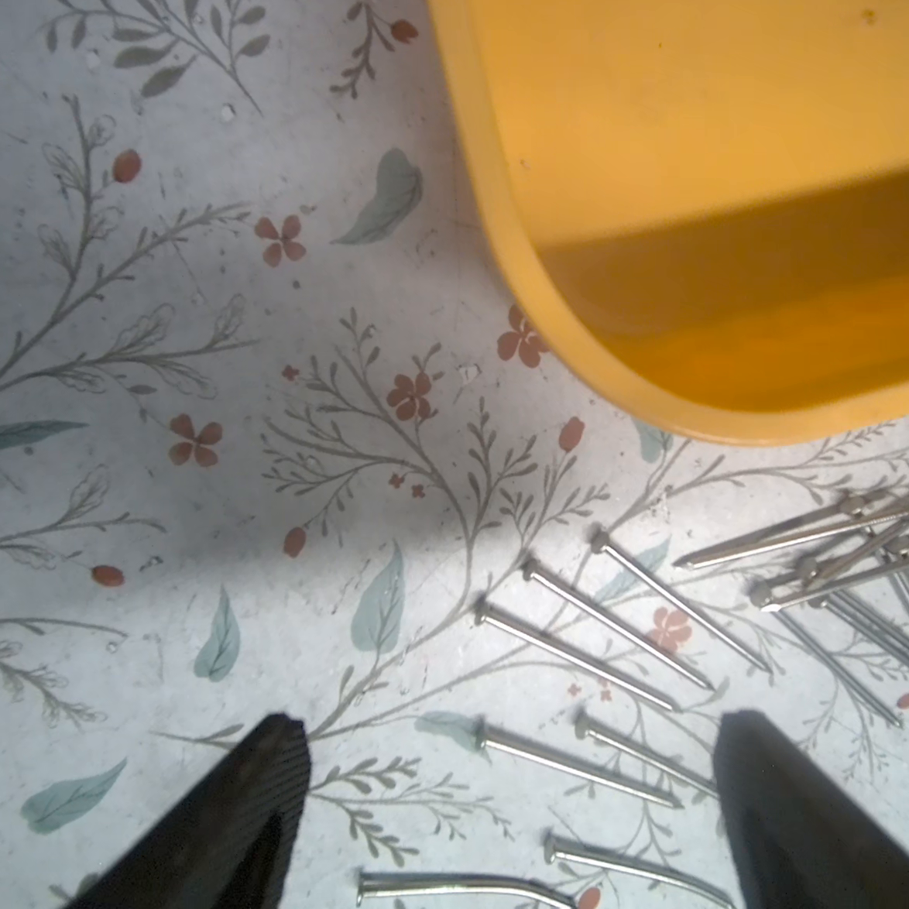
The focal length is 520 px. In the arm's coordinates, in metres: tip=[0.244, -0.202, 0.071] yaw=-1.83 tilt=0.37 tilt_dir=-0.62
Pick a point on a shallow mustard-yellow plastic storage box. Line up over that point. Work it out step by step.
Shallow mustard-yellow plastic storage box: at (756, 262)
Going straight down, the gripper lands at: (478, 602)
Offset right in the image ≈ 0.079 m
Offset up in the image ≈ 0.091 m
Image right, in the arm's axes = (cos(yaw), sin(yaw)) = (cos(-1.83), sin(-1.83)) = (-0.256, -0.967)
Image up, in the arm's axes = (-sin(yaw), cos(yaw)) = (0.967, -0.256)
Move = offset right · image right + offset up · image up = 0.079 · (-0.256, -0.967) + 0.091 · (0.967, -0.256) = (0.068, -0.100) m
Target = tip + move = (0.244, -0.202) + (0.068, -0.100) = (0.312, -0.302) m
Length of the move = √(0.068² + (-0.100)²) = 0.121 m
Lined up before the move (within 0.02 m)? 0.121 ≥ 0.02, so no
